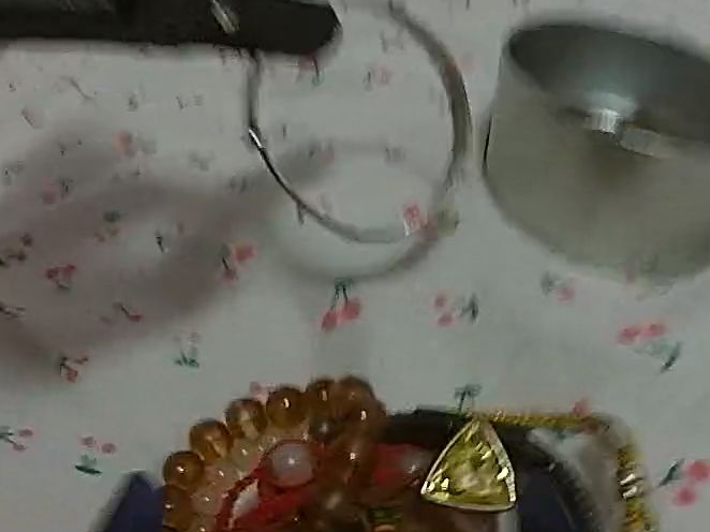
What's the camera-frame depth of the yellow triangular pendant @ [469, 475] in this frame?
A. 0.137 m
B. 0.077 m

A.

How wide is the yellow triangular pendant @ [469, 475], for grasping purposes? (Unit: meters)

0.018 m.

